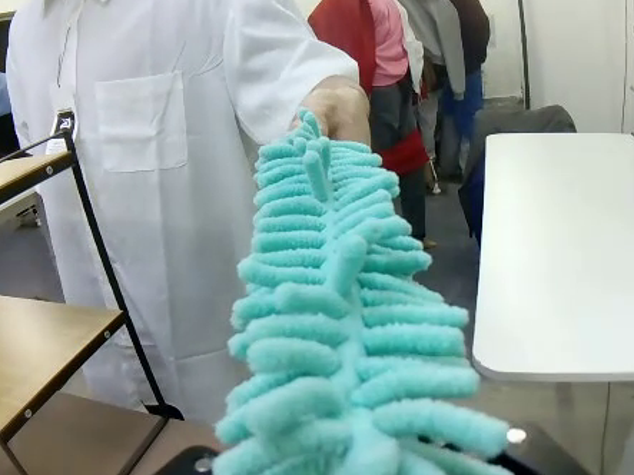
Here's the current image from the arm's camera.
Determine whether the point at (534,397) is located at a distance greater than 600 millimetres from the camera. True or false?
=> True.
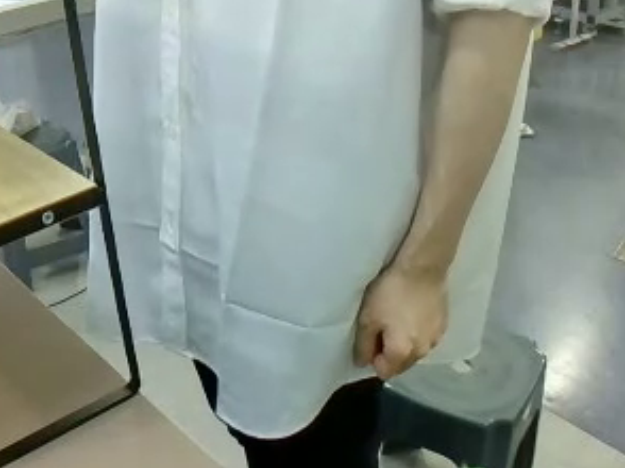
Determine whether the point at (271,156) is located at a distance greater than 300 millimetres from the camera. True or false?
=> True.
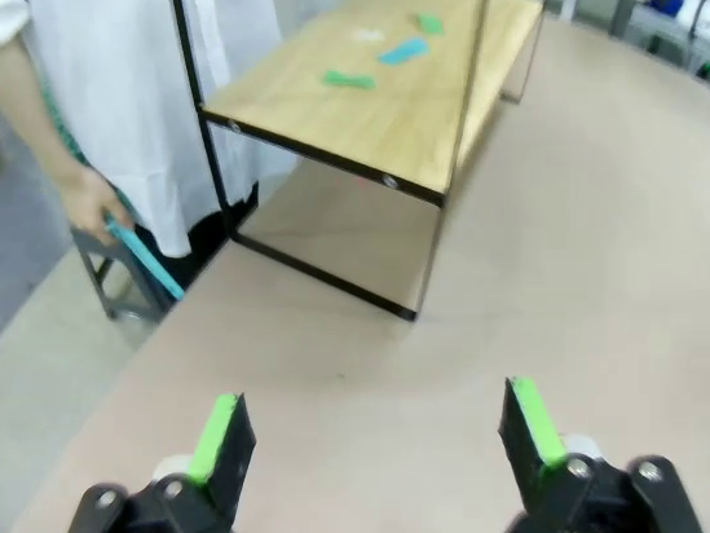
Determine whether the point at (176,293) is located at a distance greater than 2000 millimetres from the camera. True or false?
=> False.
